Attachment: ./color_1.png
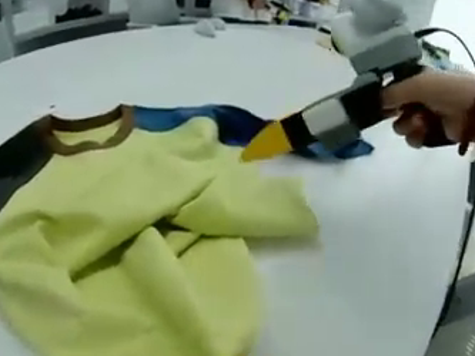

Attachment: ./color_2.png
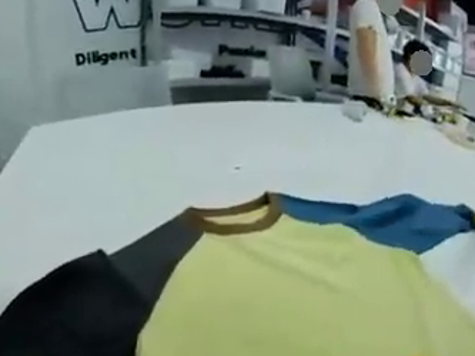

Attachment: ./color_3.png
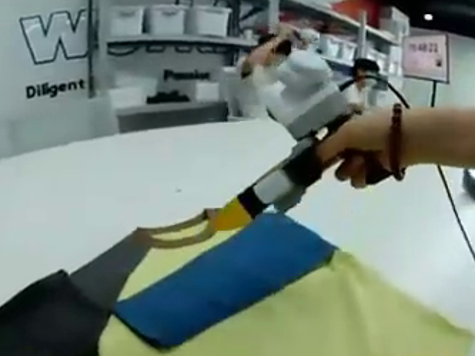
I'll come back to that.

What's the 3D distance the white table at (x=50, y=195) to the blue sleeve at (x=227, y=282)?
448 mm.
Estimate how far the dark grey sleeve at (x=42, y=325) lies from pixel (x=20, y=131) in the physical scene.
956 mm.
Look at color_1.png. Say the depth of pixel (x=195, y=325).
161 mm.
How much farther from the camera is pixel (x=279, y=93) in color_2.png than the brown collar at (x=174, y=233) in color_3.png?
1561 mm.
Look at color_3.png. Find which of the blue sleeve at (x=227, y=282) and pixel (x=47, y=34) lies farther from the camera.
Pixel (x=47, y=34).
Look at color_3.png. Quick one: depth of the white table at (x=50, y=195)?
552 mm.
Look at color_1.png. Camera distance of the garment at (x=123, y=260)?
209 mm.
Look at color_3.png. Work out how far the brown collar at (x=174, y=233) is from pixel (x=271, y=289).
179 mm.
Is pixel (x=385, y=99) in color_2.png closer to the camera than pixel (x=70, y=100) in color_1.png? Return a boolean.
False
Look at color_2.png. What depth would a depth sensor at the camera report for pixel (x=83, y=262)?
277 mm.
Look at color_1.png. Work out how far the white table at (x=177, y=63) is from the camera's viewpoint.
674 mm.
